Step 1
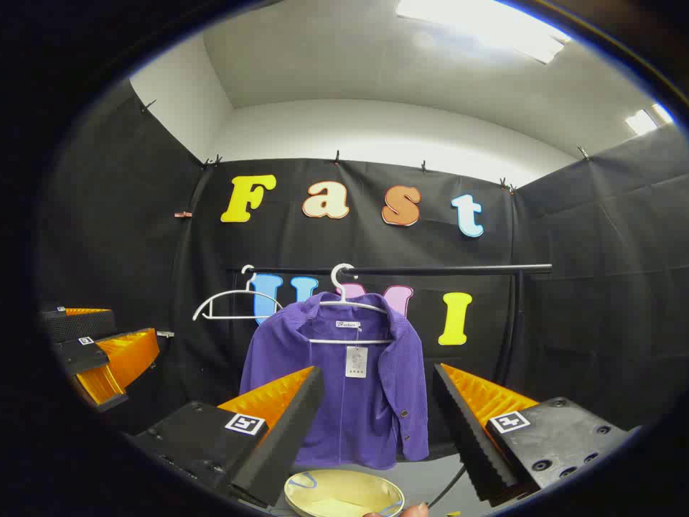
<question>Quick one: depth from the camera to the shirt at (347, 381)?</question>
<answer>~47.0 centimetres</answer>
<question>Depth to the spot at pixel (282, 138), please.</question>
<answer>~163.1 centimetres</answer>
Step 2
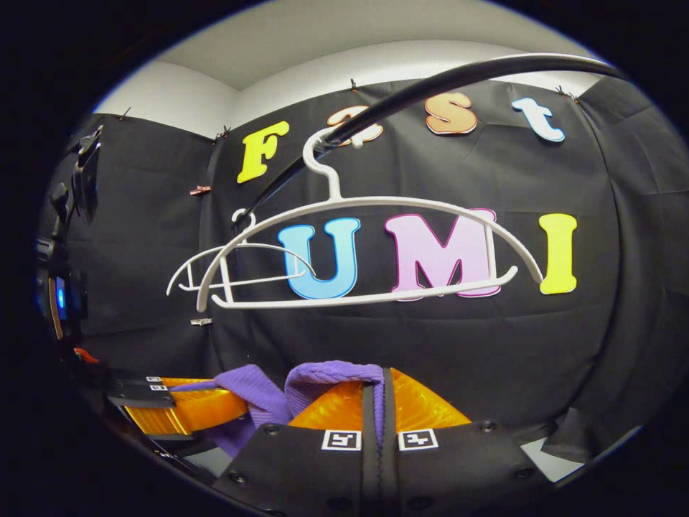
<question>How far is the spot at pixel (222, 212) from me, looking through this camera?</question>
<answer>~92.8 centimetres</answer>
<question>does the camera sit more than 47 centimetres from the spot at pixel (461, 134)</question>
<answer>yes</answer>
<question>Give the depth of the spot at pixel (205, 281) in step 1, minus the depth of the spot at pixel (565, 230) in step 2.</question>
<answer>50.1 centimetres</answer>
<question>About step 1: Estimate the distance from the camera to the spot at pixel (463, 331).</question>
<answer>~96.3 centimetres</answer>
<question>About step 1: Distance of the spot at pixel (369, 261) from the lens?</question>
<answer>~102.7 centimetres</answer>
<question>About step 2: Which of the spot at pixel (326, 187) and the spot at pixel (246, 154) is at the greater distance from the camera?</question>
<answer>the spot at pixel (246, 154)</answer>
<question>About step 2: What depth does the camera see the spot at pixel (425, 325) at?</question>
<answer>~65.9 centimetres</answer>
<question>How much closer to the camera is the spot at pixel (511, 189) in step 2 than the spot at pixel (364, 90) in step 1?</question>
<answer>98.6 centimetres</answer>
